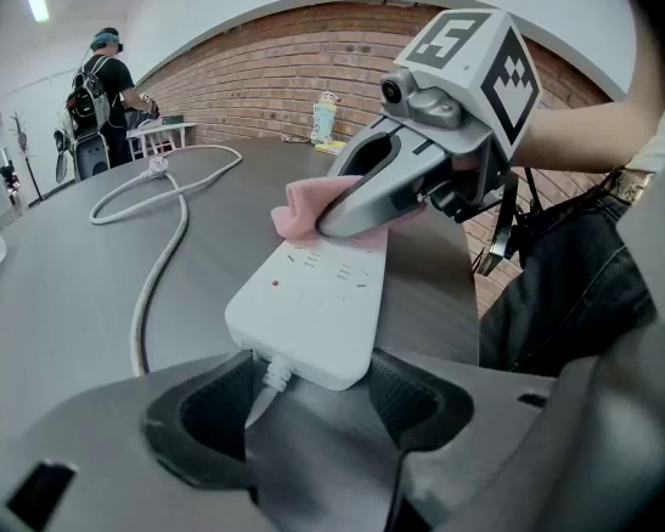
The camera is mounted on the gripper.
Depth to the spot at column 405, row 213, please. Give it in cm. 12.6
What distance is there between the spot at column 209, row 292 and the spot at column 269, row 142 (cm)? 70.5
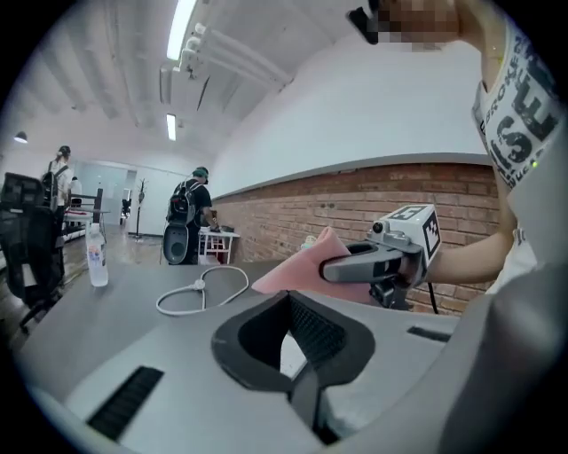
Depth to the spot at column 264, row 255, please. Give it in cm. 147.6
What distance is there between the spot at column 243, row 131 and the spot at column 240, row 202 (cm)? 148.4
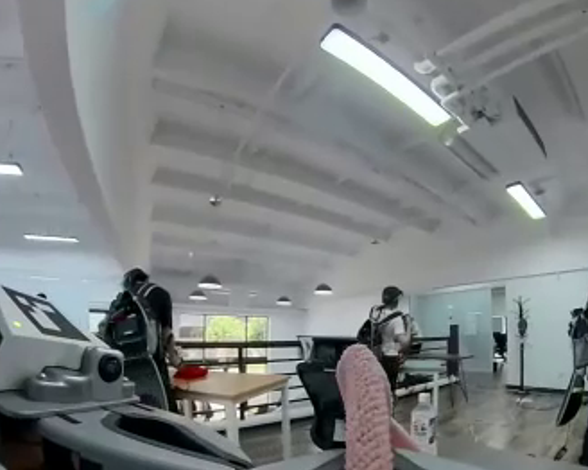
Depth to the spot at column 456, row 169, please. Give it in cm. 371.7
What distance is there between the spot at column 456, row 169 and the spot at column 312, row 67 (cm)? 259.2
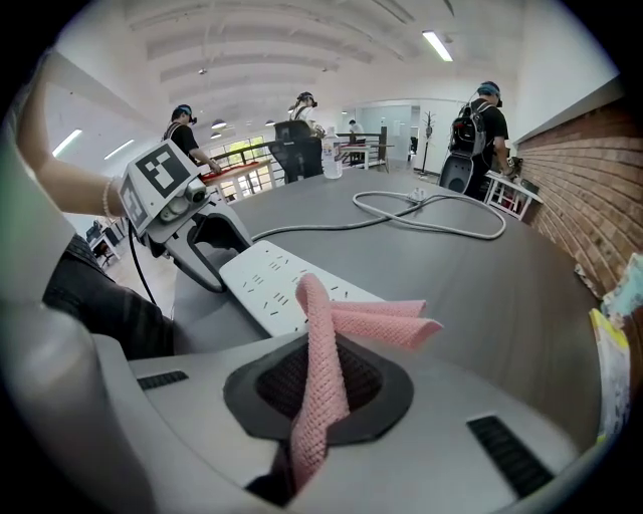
Depth to the spot at column 391, row 129, please. Give it in cm. 389.9
What distance is there between the spot at column 270, row 265 and the spot at column 341, row 206 (cm)? 25.3
